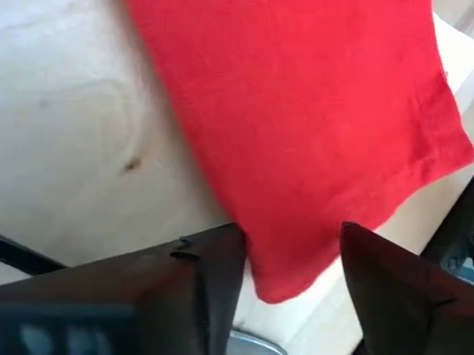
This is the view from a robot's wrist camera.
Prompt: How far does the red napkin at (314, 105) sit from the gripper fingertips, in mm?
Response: around 45 millimetres

